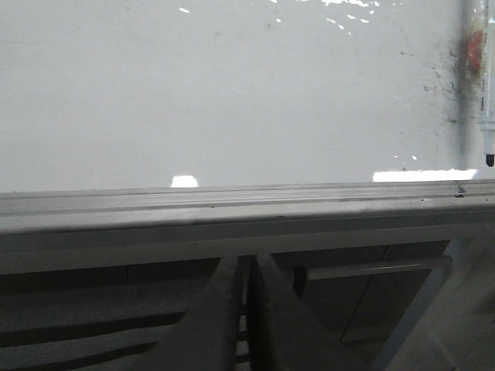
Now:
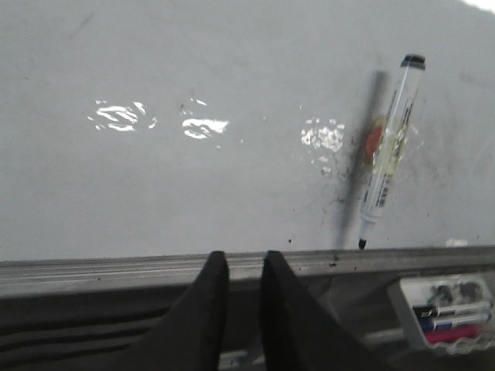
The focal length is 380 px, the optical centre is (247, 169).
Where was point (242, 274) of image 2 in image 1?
[358, 206]
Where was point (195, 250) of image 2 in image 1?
[304, 179]
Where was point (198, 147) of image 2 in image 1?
[290, 67]
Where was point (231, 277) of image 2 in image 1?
[346, 210]
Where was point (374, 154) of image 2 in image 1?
[481, 54]
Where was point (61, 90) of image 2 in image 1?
[158, 18]
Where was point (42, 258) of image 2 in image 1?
[155, 187]
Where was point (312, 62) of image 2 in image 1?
out of view
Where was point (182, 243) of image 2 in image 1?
[288, 170]
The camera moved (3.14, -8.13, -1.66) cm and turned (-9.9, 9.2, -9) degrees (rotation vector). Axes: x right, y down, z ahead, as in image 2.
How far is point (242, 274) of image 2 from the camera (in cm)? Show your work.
Same point in image 1: (358, 206)
Lens distortion: small
Without the rotation = (358, 206) rotated by (9.9, -9.2, 9) degrees = (292, 152)
Disparity in y = 152 − 274 = -122 px
Pixels from centre = 152 − 169 = -17 px
Depth = (focal length × move down − pixels from centre × move ahead) / disparity = (380 × (-8.13) − (-17) × (-1.66)) / (-122) = (-3089.4 − 28.22) / (-122) = -3117.62 / (-122) = 25.6 cm
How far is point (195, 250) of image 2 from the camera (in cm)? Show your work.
Same point in image 1: (304, 179)
Lens distortion: small
Without the rotation = (304, 179) rotated by (9.9, -9.2, 9) degrees = (246, 117)
Disparity in y = 117 − 250 = -133 px
Pixels from centre = 117 − 169 = -52 px
Depth = (focal length × move down − pixels from centre × move ahead) / disparity = (380 × (-8.13) − (-52) × (-1.66)) / (-133) = (-3089.4 − 86.32) / (-133) = -3175.72 / (-133) = 23.9 cm
